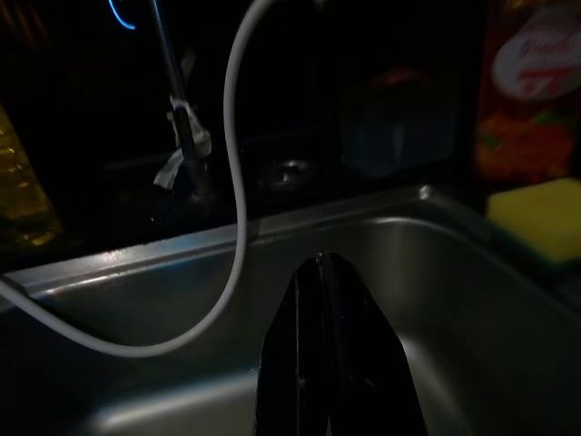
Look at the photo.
how far behind point [547, 288], depth-wise, is point [390, 79], in mm? No need to be exact. Return JSON.
=> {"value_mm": 137}
how far behind point [497, 36], depth-wise, is point [157, 337], in mm? No need to be exact. Return JSON.
=> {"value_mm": 79}
Checking: how far is point [497, 36] from point [547, 288], in mm? No need to be exact. Return JSON.
=> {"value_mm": 224}
Check whether the distance from the camera to point [64, 248] exceeds 300 mm. Return JSON.
=> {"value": true}
From the camera's point of view, which is nearer: point [233, 73] or point [324, 282]? Return JSON.
=> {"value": "point [324, 282]"}
